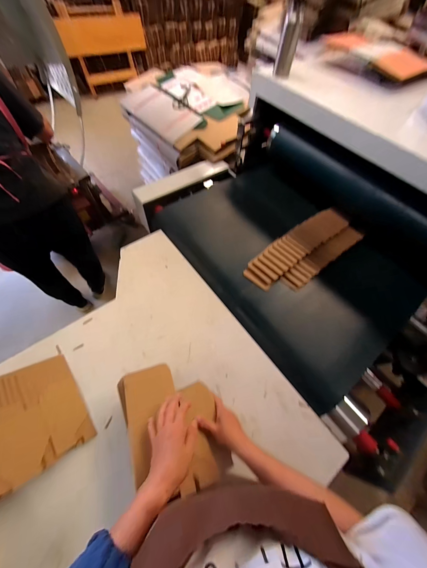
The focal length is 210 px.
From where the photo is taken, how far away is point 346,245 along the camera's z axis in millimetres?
910

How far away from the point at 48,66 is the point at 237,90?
48.24 inches

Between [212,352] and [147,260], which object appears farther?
[147,260]

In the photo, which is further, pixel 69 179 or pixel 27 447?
pixel 69 179

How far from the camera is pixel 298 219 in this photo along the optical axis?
3.940ft

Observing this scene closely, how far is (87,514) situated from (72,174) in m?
1.503

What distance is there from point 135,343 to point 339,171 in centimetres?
112.5

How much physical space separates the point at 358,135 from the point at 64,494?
1494mm

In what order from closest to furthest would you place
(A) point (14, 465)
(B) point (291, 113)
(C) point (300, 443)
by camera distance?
(A) point (14, 465) → (C) point (300, 443) → (B) point (291, 113)

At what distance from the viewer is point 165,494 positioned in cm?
35.2

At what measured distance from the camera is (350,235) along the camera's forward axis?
942mm

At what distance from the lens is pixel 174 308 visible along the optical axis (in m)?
0.780

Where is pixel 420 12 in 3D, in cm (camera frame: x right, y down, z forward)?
(122.7, -161.5, 126.6)

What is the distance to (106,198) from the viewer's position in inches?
79.86

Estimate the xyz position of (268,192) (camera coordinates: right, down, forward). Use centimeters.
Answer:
(30.9, -51.3, 119.8)

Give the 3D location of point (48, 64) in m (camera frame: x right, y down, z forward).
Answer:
(-1.047, -1.400, 1.357)

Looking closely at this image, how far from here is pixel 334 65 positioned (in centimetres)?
112.5

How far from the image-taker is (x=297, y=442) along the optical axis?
59.9cm

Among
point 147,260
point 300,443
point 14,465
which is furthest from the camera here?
point 147,260

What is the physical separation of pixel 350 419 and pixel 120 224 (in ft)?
7.124

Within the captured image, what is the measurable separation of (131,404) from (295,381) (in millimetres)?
516

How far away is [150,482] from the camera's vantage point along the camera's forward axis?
0.359 metres
